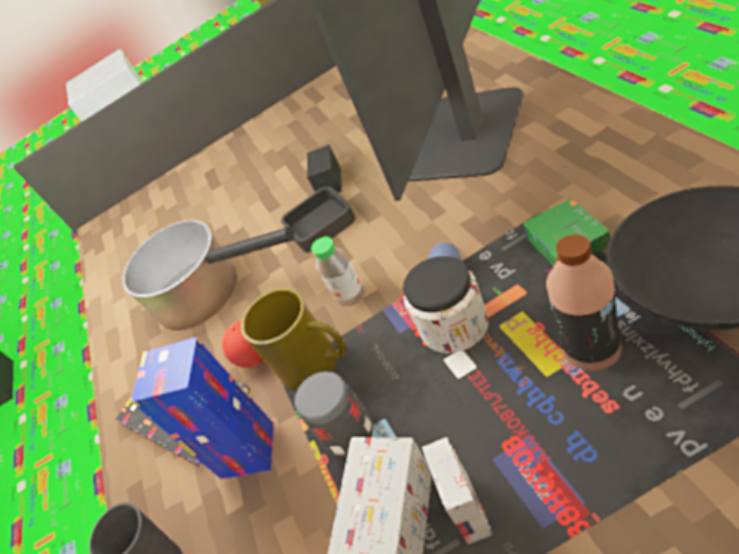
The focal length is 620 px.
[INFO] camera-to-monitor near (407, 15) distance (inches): 34
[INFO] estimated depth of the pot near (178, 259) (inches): 43
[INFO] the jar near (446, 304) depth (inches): 29
